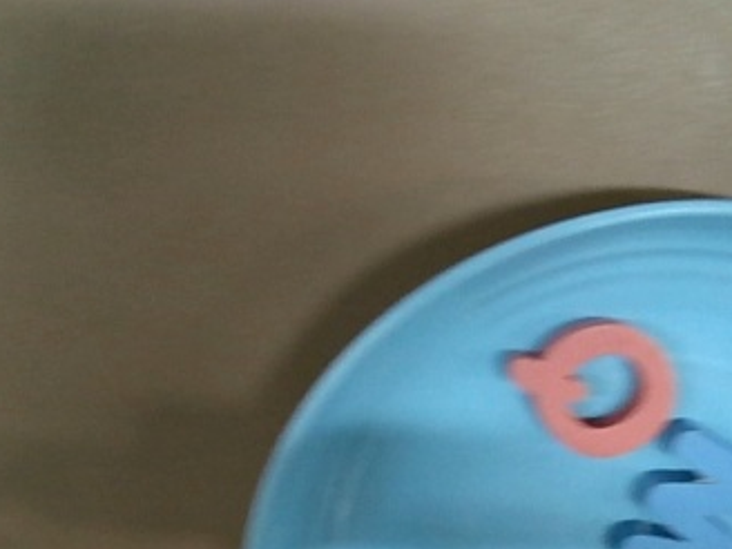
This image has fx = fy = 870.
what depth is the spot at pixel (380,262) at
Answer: 202 mm
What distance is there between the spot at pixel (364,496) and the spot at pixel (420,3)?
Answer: 113 mm
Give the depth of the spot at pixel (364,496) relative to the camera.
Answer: 208 mm
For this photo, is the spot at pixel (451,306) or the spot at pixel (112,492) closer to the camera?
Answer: The spot at pixel (451,306)
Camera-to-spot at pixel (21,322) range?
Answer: 211 mm
